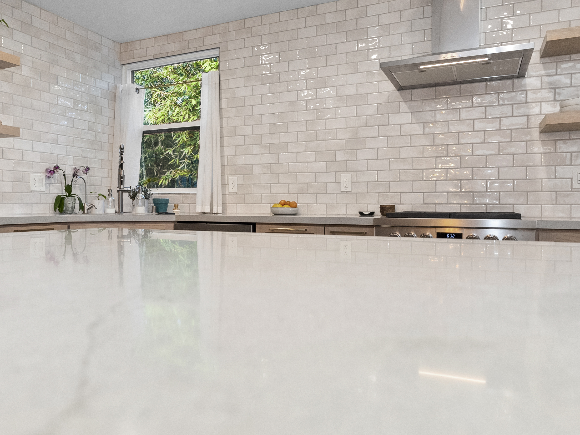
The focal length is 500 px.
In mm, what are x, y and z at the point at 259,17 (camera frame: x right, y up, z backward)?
(-262, 1665, -4100)

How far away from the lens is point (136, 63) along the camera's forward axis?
4641mm

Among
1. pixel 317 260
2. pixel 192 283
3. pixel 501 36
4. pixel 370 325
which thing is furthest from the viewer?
pixel 501 36

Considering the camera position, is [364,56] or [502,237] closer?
[502,237]

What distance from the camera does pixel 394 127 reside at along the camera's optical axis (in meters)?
3.62

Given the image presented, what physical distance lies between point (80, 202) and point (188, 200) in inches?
36.0

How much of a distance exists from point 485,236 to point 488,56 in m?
1.07

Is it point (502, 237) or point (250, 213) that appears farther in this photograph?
point (250, 213)

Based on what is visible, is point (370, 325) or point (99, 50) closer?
point (370, 325)

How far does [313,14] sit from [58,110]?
2.21 m

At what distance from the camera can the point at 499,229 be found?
2.65 meters

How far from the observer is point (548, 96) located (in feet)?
10.6

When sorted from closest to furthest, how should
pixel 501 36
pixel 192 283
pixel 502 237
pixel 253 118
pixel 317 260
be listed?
pixel 192 283
pixel 317 260
pixel 502 237
pixel 501 36
pixel 253 118

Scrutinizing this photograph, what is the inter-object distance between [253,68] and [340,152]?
105 cm

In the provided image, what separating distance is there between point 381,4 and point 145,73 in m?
2.29

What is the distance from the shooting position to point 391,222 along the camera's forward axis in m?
2.92

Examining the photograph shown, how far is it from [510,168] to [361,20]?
5.06 feet

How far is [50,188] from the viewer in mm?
3888

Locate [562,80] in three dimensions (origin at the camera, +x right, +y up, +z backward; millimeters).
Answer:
(1729, 875, -3219)

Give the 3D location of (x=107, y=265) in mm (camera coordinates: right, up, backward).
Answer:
(-179, -47, -478)

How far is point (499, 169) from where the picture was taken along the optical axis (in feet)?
10.9

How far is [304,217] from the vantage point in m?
3.20

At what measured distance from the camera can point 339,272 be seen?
0.43 m
